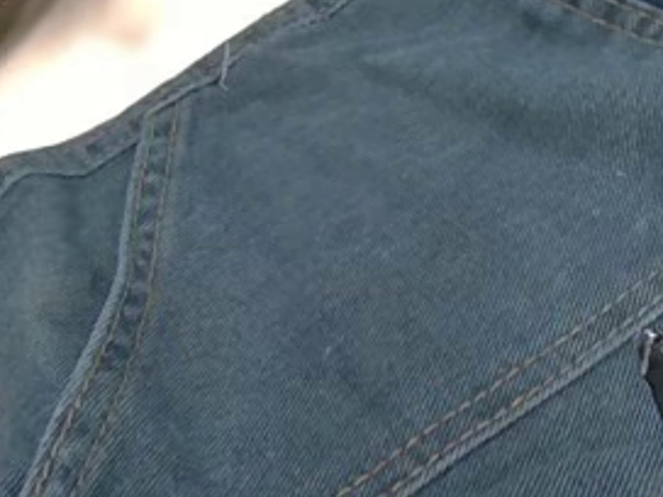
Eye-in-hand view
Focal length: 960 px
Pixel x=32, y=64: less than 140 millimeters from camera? no
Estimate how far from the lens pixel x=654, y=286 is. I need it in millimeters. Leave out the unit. 233
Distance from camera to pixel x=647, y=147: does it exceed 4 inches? yes
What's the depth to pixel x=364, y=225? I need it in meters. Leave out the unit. 0.258
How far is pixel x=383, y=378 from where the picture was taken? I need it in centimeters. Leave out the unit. 22.3
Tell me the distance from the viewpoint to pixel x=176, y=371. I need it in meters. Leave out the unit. 0.229
